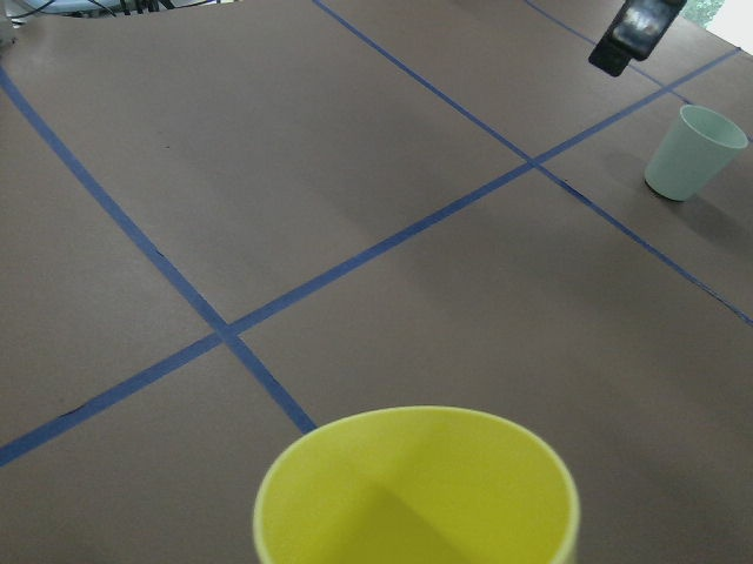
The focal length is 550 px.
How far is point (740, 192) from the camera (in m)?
0.68
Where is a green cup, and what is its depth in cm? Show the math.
Position in the image: (701, 141)
Endpoints: (670, 199), (720, 115)
Apparent size = sqrt((720 - 670)^2 + (199 - 115)^2) = 98 px
Physical size: about 10.6 cm
Distance from the camera = focal length * physical size / apparent size = 550 * 10.6 / 98 = 59.5 cm
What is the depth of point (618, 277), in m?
0.51
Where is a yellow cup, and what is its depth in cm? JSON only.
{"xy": [427, 484], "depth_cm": 16.3}
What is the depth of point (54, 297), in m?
0.35
